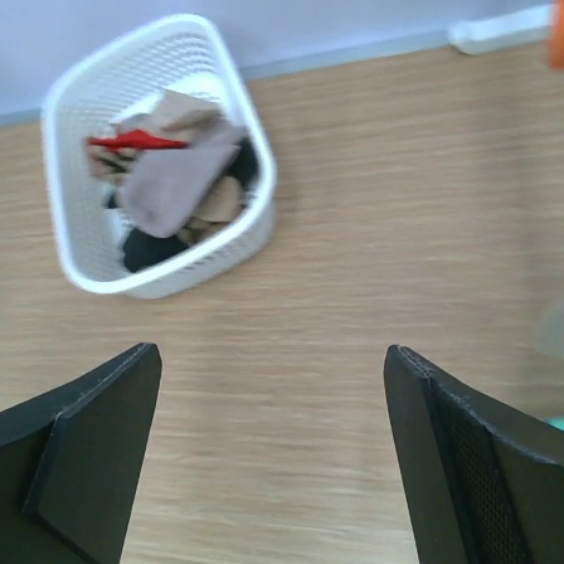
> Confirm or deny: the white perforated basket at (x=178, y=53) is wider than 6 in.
yes
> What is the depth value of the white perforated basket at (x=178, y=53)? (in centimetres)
63.5
